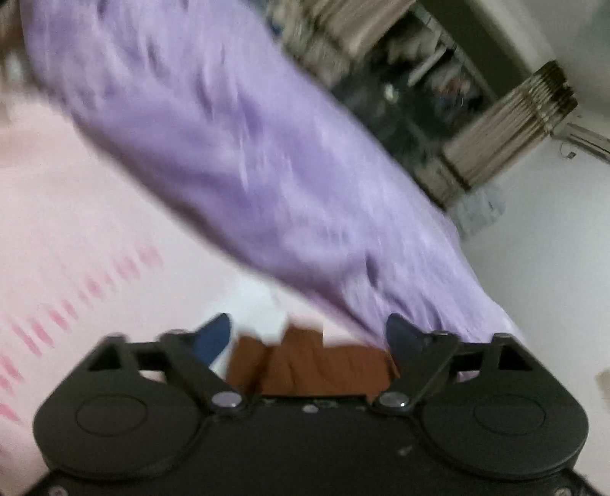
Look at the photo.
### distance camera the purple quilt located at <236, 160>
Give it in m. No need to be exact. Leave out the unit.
0.29

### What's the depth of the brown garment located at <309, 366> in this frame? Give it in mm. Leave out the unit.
249

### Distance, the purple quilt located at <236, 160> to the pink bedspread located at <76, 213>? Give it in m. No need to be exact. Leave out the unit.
0.18

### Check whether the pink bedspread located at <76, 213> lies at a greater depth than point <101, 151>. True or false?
false

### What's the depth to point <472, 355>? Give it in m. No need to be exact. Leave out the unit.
0.08

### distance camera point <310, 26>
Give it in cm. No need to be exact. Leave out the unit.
159

